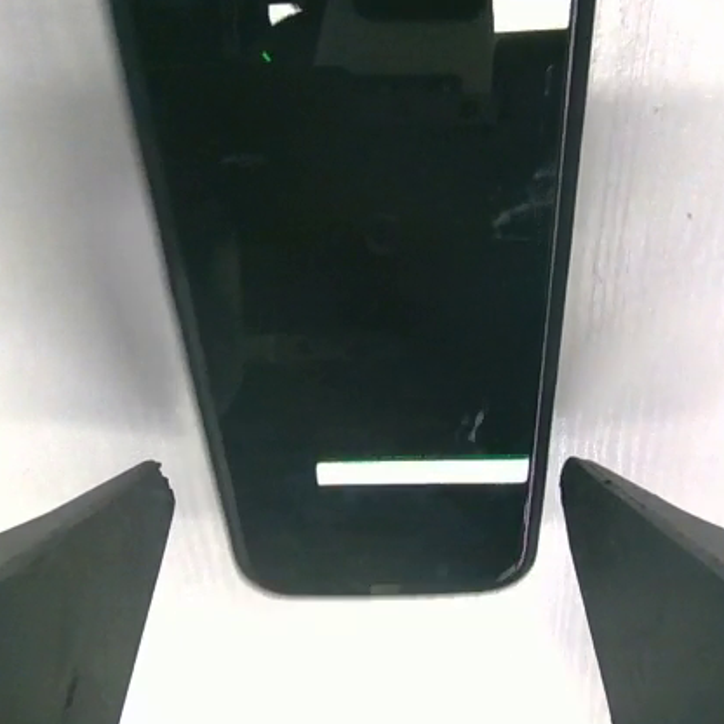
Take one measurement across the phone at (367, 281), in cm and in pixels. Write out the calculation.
Physical span ≈ 7.7 cm
Edges: (171, 281), (564, 281)
Apparent span = 564 − 171 = 393 px
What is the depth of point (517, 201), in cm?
12.3
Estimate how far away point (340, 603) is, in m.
0.198
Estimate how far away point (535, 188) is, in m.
0.121
